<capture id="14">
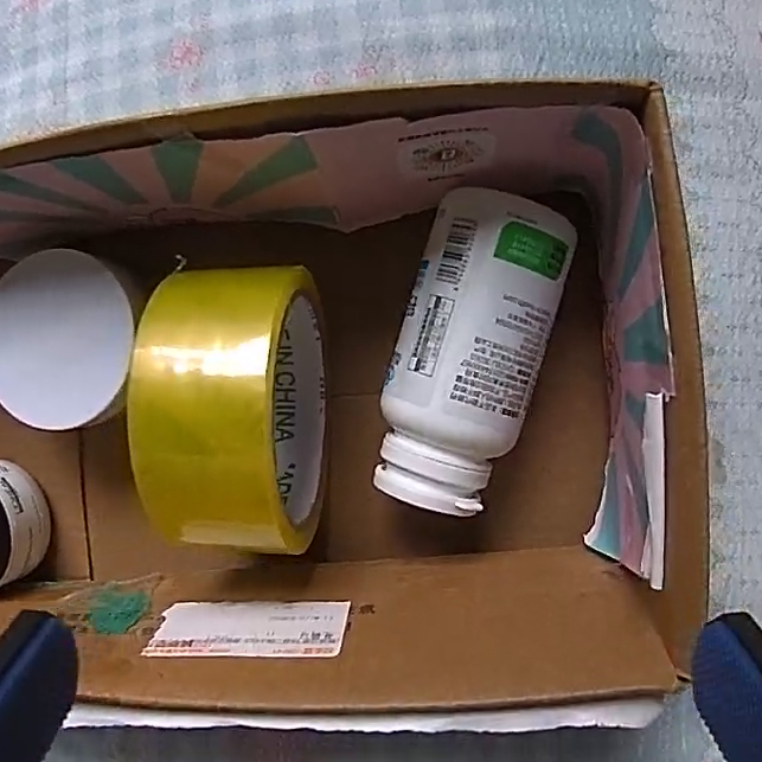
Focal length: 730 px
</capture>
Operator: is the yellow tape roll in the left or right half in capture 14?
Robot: Left
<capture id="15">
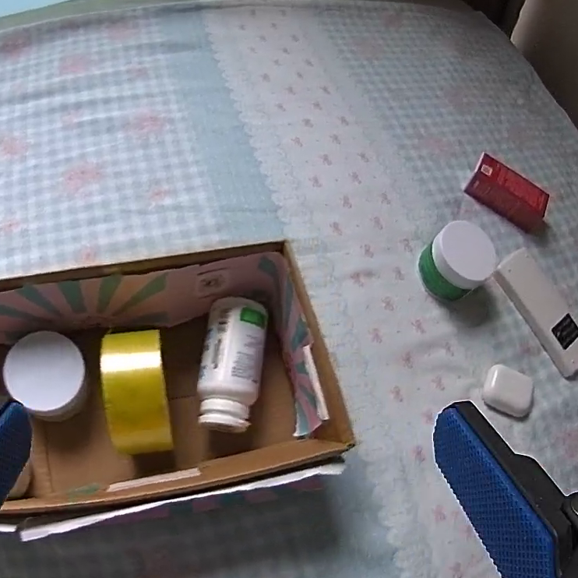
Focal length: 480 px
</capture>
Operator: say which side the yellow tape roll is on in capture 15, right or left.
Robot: Left
